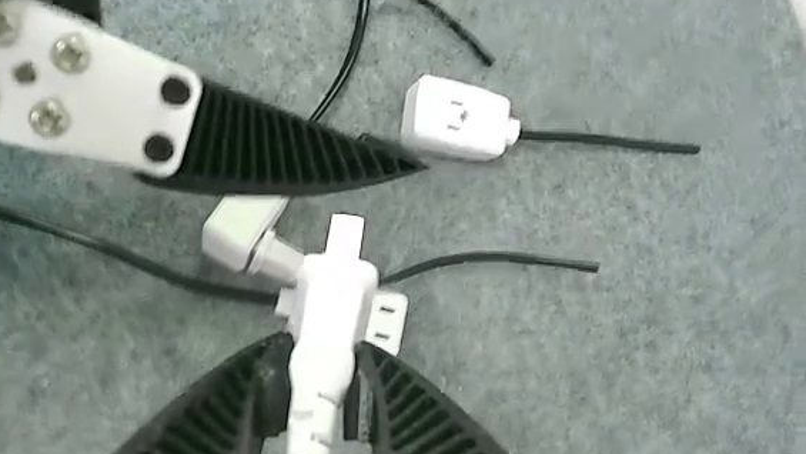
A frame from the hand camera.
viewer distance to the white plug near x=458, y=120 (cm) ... 31
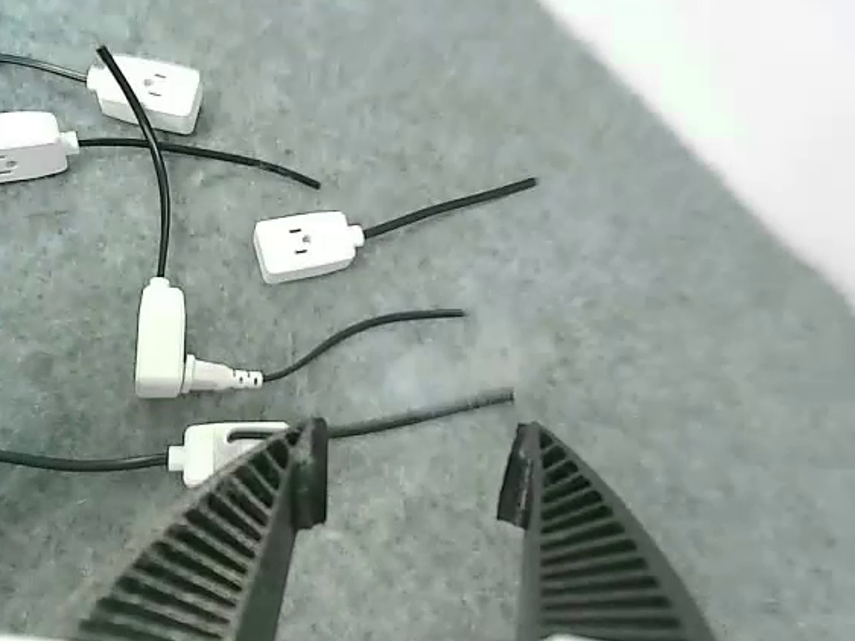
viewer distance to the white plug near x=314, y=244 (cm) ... 36
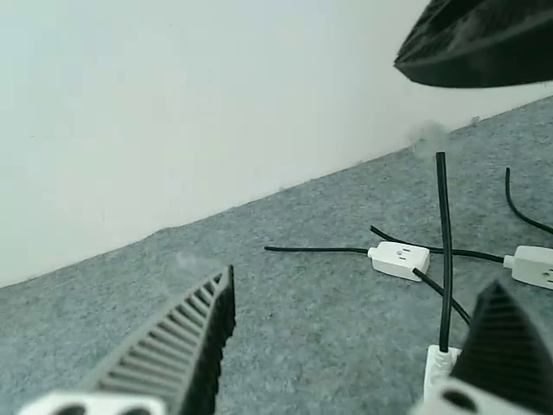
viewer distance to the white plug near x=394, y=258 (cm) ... 38
